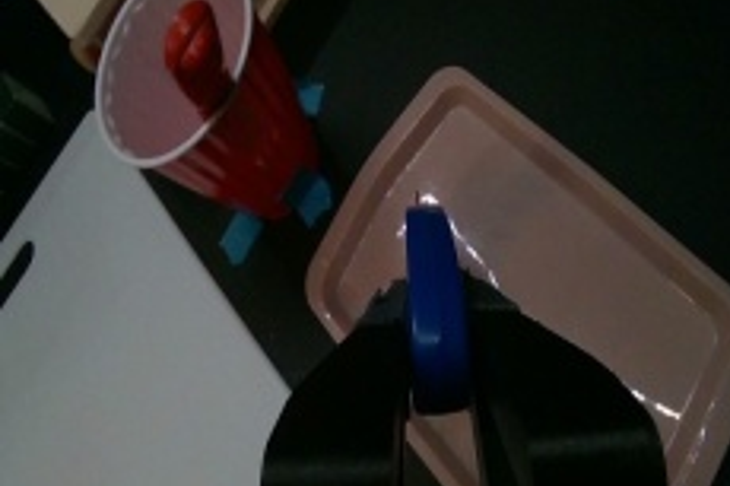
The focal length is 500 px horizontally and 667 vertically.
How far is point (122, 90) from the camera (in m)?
0.283
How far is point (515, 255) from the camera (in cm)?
27.7
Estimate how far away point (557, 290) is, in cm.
26.4
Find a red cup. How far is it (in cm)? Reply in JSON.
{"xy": [271, 131], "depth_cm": 28.1}
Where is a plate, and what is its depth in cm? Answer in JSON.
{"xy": [604, 265], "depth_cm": 25.8}
